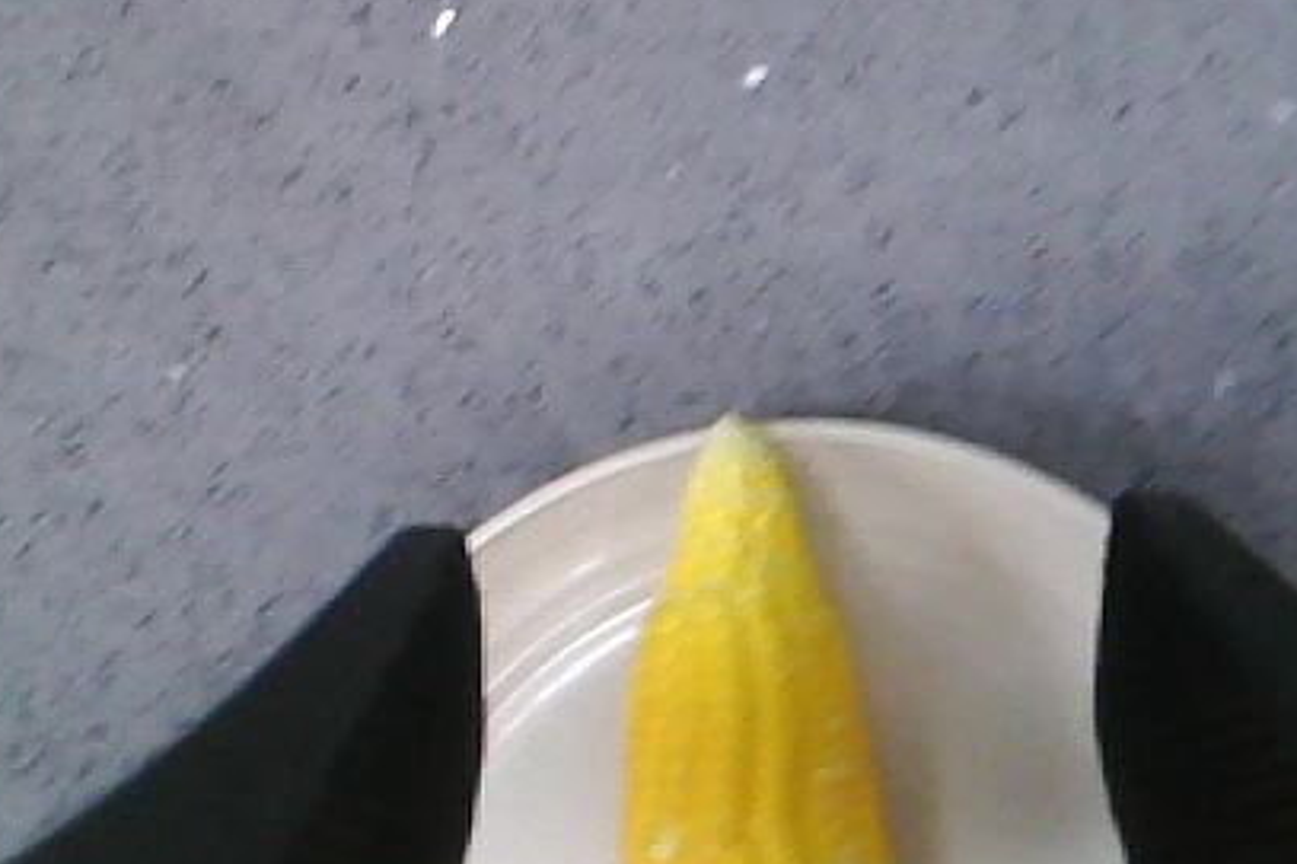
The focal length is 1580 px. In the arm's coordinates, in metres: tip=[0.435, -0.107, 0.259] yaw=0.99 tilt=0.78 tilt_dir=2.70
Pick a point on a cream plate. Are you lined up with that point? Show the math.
Cream plate: at (995, 667)
Spot straight below the gripper: (882, 755)
Error right in the image ≈ 0.020 m
Error up in the image ≈ 0.015 m
Image right, in the arm's axes = (cos(yaw), sin(yaw)) = (cos(0.99), sin(0.99)) = (0.549, 0.836)
Image up, in the arm's axes = (-sin(yaw), cos(yaw)) = (-0.836, 0.549)
Move = error right × image right + error up × image up = 0.020 × (0.549, 0.836) + 0.015 × (-0.836, 0.549) = (-0.002, 0.025) m
Target = tip + move = (0.435, -0.107) + (-0.002, 0.025) = (0.433, -0.082) m
Length of the move = √((-0.002)² + 0.025²) = 0.025 m
Lined up (within 0.02 m)? 0.025 ≥ 0.02, so no
